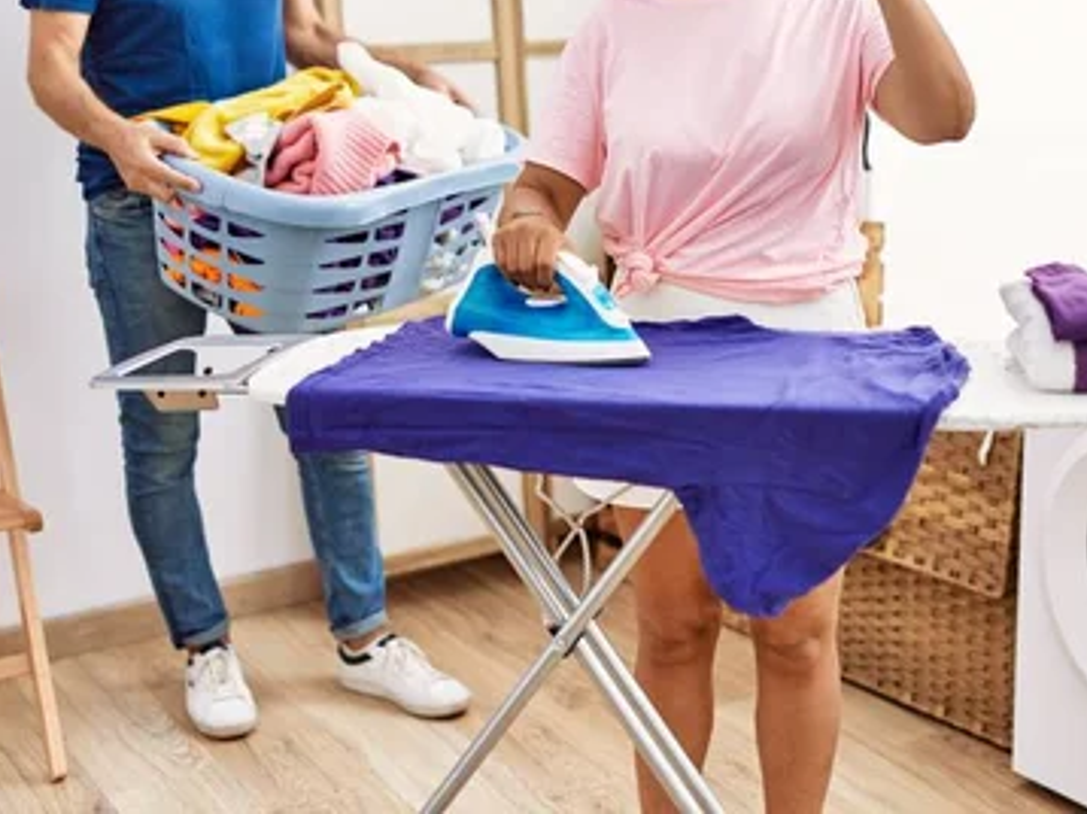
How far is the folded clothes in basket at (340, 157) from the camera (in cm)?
207.2
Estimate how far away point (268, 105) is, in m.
2.22
